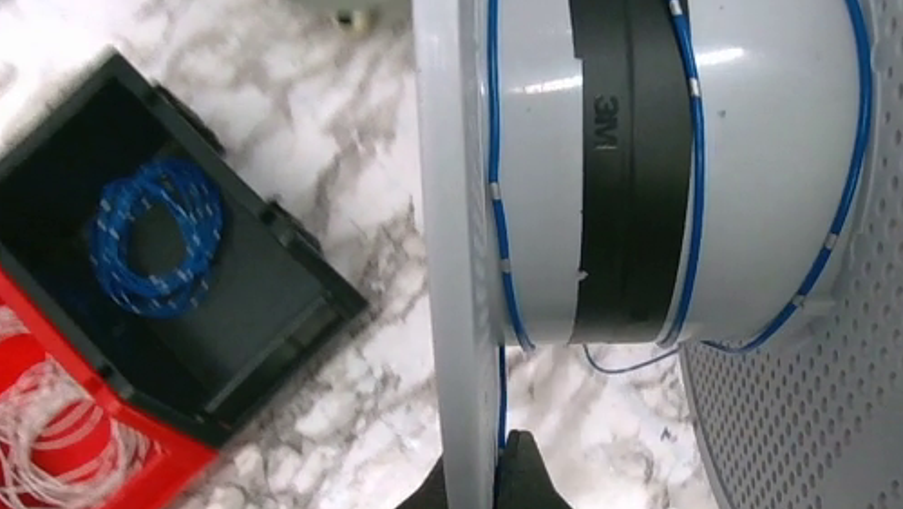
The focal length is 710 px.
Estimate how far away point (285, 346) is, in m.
0.392
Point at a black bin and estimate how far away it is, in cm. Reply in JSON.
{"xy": [199, 370], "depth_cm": 42.8}
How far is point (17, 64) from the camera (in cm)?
44.8
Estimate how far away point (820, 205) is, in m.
0.115
